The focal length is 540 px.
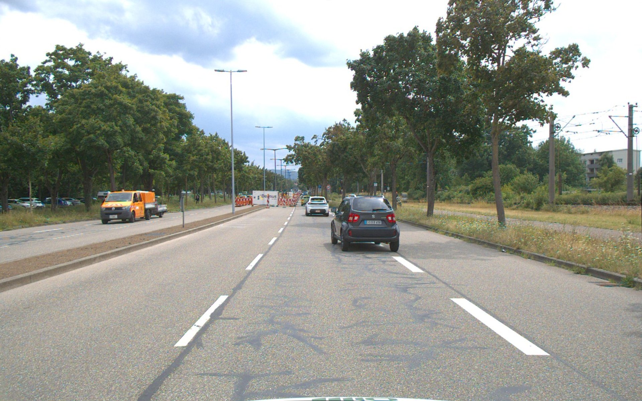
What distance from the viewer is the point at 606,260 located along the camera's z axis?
11.5 metres

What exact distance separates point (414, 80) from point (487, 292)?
71.6ft

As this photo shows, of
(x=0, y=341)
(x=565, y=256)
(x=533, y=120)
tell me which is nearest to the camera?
(x=0, y=341)

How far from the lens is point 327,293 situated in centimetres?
853

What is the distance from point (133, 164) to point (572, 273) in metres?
58.2

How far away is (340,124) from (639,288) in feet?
193

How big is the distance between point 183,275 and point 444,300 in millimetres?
5065

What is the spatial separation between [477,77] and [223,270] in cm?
1344

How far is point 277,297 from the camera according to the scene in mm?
8194

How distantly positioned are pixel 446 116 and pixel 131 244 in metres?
19.4

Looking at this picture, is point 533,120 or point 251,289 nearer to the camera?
point 251,289

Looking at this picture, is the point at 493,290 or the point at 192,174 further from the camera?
the point at 192,174

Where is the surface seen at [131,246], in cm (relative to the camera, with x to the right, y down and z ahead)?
(-518, 125, 1436)

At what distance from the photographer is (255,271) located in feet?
36.2

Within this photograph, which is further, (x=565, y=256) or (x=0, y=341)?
(x=565, y=256)

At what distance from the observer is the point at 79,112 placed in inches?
1686

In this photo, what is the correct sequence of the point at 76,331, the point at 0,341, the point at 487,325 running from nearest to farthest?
the point at 0,341 < the point at 76,331 < the point at 487,325

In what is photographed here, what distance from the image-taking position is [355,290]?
887 cm

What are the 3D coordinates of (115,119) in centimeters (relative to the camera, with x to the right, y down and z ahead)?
(-1672, -592, 4290)

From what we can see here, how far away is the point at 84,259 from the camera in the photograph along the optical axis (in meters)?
11.5

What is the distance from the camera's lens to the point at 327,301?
7.93 metres

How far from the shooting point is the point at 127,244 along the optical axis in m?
14.9

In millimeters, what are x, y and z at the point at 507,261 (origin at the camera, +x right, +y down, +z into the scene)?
(4455, 1497, 13268)
